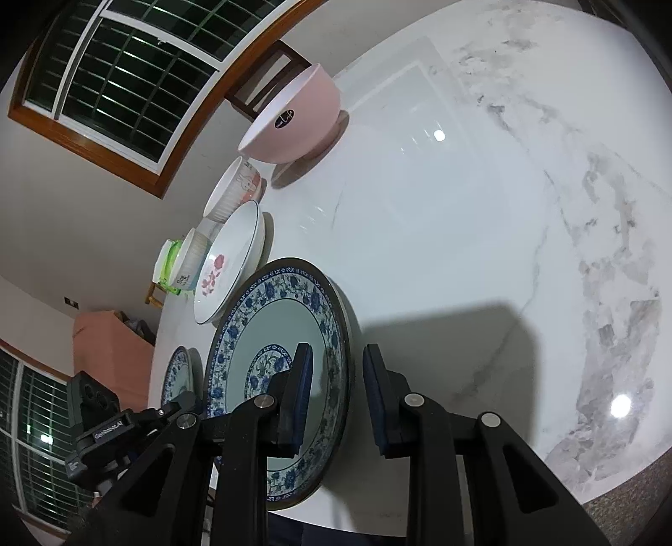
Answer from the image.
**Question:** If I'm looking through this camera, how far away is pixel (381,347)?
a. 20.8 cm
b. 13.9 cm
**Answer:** b

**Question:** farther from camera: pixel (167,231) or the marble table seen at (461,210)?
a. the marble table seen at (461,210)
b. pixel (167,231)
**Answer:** b

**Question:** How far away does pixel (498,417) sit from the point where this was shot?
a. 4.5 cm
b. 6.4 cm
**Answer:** b

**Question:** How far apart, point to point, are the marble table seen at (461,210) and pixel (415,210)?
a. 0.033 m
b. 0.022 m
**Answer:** a

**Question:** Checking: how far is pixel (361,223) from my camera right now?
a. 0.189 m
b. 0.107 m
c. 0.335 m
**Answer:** a

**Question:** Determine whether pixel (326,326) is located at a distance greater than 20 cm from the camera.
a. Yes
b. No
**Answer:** b

